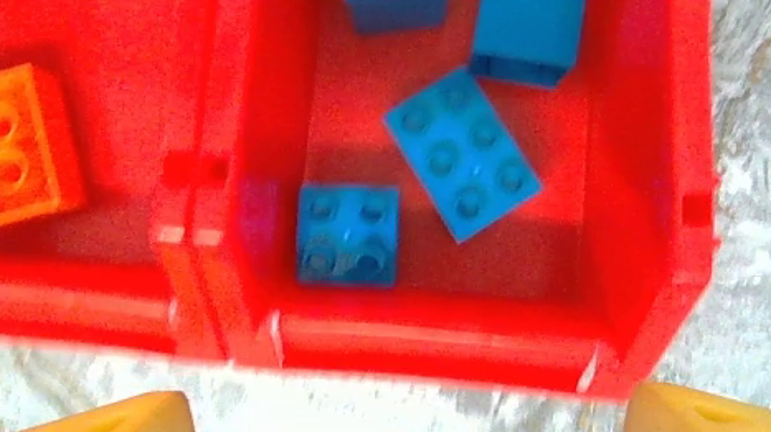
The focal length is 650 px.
If the blue brick at x=476, y=175 and the orange brick at x=10, y=145 swapped places, which one would move rightward in the picture, the orange brick at x=10, y=145 or the blue brick at x=476, y=175?
[A] the blue brick [B] the orange brick
-> [B]
If the orange brick at x=10, y=145 were nudged slightly to the left from the camera's view, would the orange brick at x=10, y=145 and the blue brick at x=476, y=175 end up closer together or further apart?
[A] closer together [B] further apart
-> [B]
